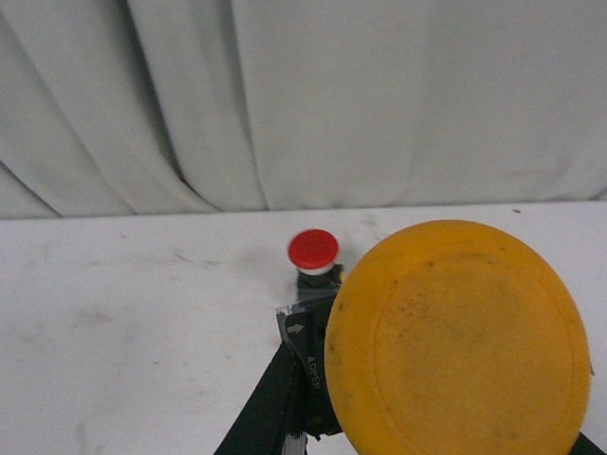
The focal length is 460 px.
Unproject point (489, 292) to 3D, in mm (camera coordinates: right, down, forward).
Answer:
(27, 9, 64)

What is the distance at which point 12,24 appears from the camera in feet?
1.021

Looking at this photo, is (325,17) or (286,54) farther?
(286,54)

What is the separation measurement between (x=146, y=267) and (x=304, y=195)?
0.555 ft

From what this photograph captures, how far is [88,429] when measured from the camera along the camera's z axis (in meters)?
0.343

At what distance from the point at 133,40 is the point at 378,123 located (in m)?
0.192

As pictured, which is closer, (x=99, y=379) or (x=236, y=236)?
(x=99, y=379)

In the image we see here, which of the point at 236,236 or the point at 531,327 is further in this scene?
the point at 236,236

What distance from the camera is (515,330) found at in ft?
0.207

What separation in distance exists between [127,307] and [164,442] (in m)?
0.136

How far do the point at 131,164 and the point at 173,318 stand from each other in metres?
0.144

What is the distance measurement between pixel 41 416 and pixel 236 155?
0.260 metres

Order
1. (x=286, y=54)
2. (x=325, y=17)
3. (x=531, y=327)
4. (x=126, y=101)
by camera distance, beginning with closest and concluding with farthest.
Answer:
(x=531, y=327), (x=325, y=17), (x=286, y=54), (x=126, y=101)

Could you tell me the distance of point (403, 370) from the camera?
0.203 ft

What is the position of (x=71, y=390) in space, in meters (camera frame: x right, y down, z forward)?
(-0.185, 0.130, 0.367)

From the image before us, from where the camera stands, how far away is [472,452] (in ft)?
0.193

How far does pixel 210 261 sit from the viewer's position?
1.459 ft

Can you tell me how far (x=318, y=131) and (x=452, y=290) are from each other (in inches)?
12.92

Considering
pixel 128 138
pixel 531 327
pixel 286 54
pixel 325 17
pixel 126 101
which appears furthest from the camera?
pixel 128 138

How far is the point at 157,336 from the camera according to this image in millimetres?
393

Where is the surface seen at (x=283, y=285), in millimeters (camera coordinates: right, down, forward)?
(-18, 53, 414)

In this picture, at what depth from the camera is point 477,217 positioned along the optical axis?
1.463ft

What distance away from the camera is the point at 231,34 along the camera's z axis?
0.318 meters
